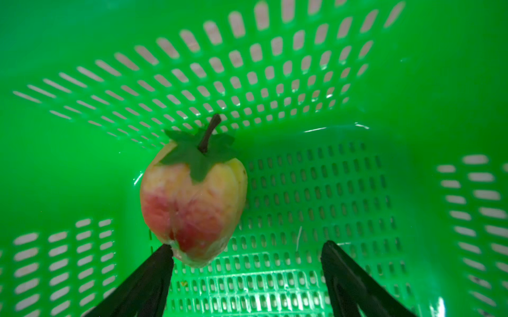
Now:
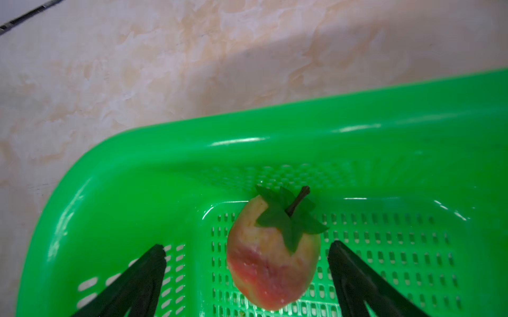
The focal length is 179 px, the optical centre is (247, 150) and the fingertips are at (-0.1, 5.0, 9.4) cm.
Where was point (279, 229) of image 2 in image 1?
[187, 165]
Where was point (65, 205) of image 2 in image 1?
out of view
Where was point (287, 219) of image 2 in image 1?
[198, 154]
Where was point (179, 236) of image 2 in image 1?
[101, 209]
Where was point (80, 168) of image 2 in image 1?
out of view
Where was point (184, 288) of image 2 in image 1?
[114, 269]
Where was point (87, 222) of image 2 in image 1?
out of view
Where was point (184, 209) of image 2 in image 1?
[110, 178]
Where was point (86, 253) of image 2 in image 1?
out of view
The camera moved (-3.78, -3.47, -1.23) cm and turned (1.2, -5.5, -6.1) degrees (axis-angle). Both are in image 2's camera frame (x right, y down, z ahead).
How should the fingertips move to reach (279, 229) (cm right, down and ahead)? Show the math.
In image 1: (187, 165)
Lens distortion: small
Without the rotation = (187, 165) rotated by (-1.2, 5.5, 6.1) degrees = (204, 163)
Shift in x = 204 - 279 = -75 px
Pixels from centre = 204 - 247 = -43 px
Depth = (focal length * move right - pixels from centre * move ahead) / shift = (179 * (-3.78) - (-43) * (-1.23)) / (-75) = (-676.62 - 52.89) / (-75) = -729.51 / (-75) = 9.7 cm
Right of the camera ~ 1.8 cm
Down from the camera ~ 4.1 cm
From the fingertips = (right, down, depth) - fingertips = (1.8, 4.1, 9.7) - (-0.1, 5.0, 9.4) = (1.9, -0.9, 0.3) cm
Between the fingers? maybe
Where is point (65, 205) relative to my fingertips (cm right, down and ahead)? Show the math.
In image 1: out of view, so can't triangulate
Estimated depth ~ 7.9 cm
Right of the camera = (x - centre x) * depth / focal length = (65 - 247) * 7.9 / 179 = -8.0 cm
Down from the camera = (y - centre y) * depth / focal length = (205 - 150) * 7.9 / 179 = 2.4 cm
From the fingertips = (right, down, depth) - fingertips = (-8.0, 2.4, 7.9) - (-0.1, 5.0, 9.4) = (-7.9, -2.6, -1.5) cm
Between the fingers? no
